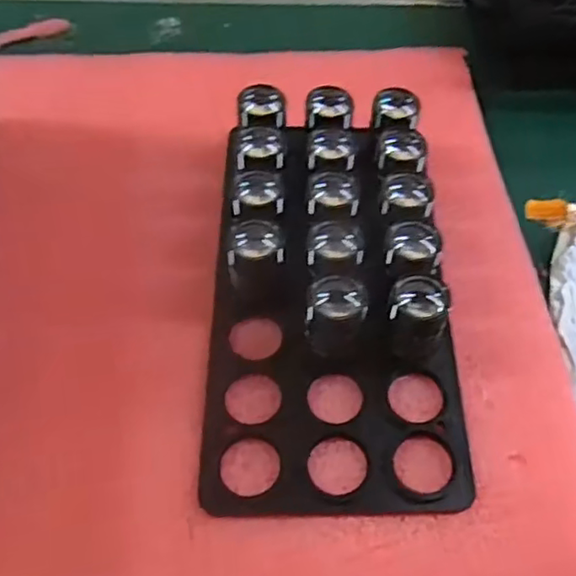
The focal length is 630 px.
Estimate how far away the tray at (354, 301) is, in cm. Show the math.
Edge pixels: (338, 86), (335, 516)
Actual span ≈ 17.7 cm
Apparent span = √((338 - 335)² + (516 - 86)²) = 430 px
Distance from the camera = focal length × actual span / apparent span = 630 × 17.7 / 430 = 25.9 cm
